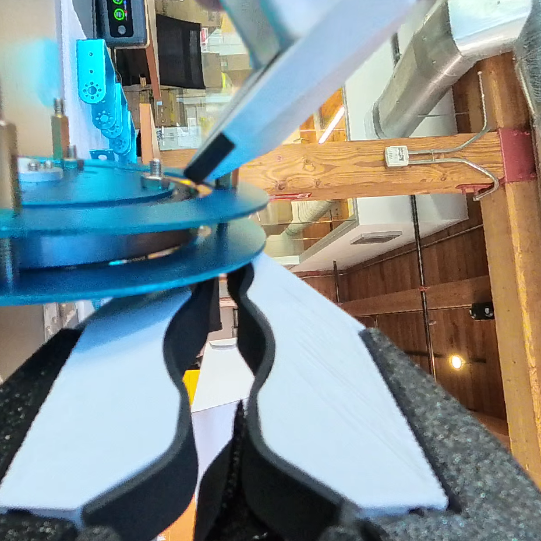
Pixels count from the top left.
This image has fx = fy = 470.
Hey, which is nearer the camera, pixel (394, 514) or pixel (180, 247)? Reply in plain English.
Checking pixel (394, 514) against pixel (180, 247), the one with less depth is pixel (394, 514).
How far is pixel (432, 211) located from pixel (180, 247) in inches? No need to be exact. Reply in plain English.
Between pixel (432, 211) and pixel (180, 247), the distance is 191 inches.
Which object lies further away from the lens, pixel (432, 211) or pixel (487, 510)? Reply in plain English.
In terms of distance to the camera, between pixel (432, 211) and pixel (487, 510) the larger belongs to pixel (432, 211).
